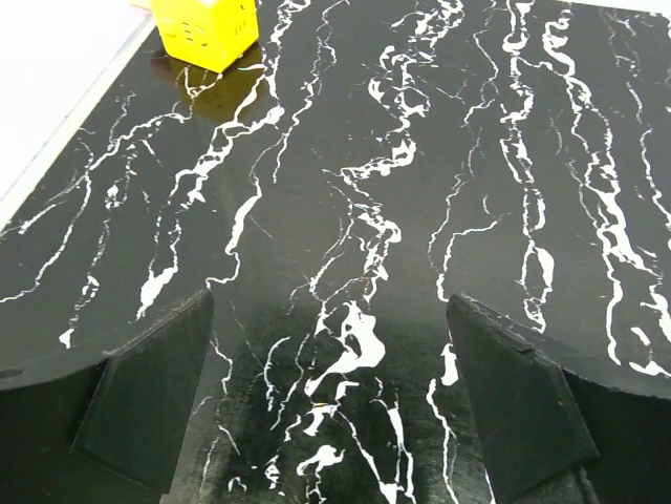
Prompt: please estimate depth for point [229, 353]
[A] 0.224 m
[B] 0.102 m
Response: A

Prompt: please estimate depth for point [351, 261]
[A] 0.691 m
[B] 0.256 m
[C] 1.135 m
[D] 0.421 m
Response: B

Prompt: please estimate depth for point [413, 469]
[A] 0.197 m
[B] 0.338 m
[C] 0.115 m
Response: A

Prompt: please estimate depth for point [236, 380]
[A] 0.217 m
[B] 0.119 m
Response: A

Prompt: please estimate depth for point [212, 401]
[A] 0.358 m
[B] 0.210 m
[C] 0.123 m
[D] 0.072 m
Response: B

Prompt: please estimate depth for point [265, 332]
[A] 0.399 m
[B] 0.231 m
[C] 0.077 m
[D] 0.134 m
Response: B

